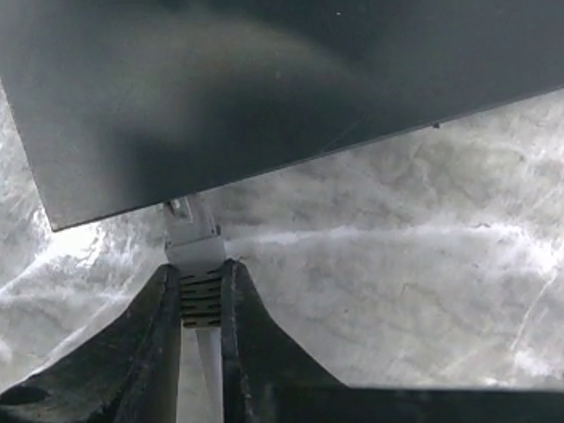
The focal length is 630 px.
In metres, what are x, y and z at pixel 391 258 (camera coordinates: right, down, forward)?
(0.027, 0.012, 0.162)

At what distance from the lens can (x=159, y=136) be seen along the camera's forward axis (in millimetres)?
127

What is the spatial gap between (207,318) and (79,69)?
63 millimetres

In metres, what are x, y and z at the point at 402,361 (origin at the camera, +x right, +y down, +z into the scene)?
(0.031, 0.039, 0.168)

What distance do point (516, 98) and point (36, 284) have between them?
0.393 ft

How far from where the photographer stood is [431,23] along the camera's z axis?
5.11 inches

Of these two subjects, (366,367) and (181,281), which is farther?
(366,367)

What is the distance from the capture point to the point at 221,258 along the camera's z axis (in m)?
0.15

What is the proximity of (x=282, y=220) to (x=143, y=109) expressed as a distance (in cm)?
4.8

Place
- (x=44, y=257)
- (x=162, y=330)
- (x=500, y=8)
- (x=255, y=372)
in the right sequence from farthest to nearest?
1. (x=44, y=257)
2. (x=500, y=8)
3. (x=162, y=330)
4. (x=255, y=372)

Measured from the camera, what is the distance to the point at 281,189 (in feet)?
0.51

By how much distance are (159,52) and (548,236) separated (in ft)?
0.35

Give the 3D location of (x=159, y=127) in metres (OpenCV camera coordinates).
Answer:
(-0.025, -0.017, 0.127)

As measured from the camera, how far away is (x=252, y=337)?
9.6 centimetres

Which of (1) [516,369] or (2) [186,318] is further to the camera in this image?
(1) [516,369]

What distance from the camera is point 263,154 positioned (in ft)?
0.43

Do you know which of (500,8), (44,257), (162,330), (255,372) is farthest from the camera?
(44,257)

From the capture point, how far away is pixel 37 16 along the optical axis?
4.72 inches

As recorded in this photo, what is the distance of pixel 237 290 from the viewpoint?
0.12 meters

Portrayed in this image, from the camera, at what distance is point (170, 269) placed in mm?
135

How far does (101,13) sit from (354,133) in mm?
57

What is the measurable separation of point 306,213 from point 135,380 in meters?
0.08
